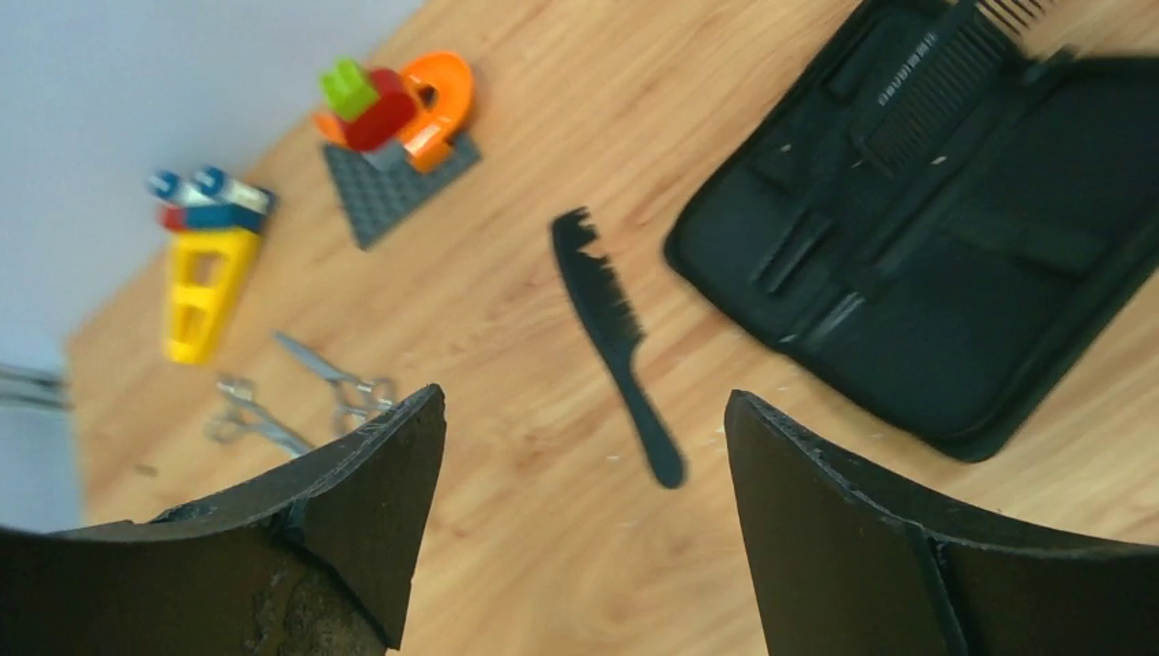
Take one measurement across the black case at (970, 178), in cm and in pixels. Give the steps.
Physical size ~ 21.4 cm
Endpoints: (808, 366), (1073, 60)
Size in the image = sqrt((1073 - 808)**2 + (366 - 60)**2) = 405 px
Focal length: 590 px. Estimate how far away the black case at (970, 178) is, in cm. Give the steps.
Distance = focal length * physical size / size in the image = 590 * 21.4 / 405 = 31.2 cm
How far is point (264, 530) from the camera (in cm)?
6.6
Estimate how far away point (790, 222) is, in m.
0.34
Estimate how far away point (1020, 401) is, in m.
0.25
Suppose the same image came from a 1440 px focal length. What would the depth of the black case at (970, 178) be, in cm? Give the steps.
Distance = focal length * physical size / size in the image = 1440 * 21.4 / 405 = 76.1 cm
